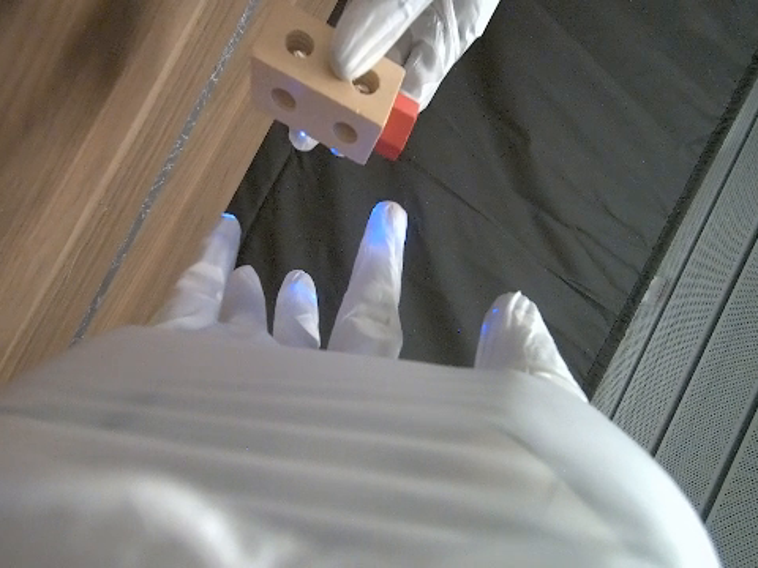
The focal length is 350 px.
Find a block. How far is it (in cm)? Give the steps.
Location: (322, 104)
Opposite edges: (254, 46), (387, 118)
Apparent size = √((387 - 254)² + (118 - 46)²) = 151 px
Real size ≈ 6.0 cm
Depth = focal length × real size / apparent size = 350 × 6.0 / 151 = 13.9 cm
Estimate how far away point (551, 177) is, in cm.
71.5
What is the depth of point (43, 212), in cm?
25.4
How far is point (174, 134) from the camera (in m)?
0.36
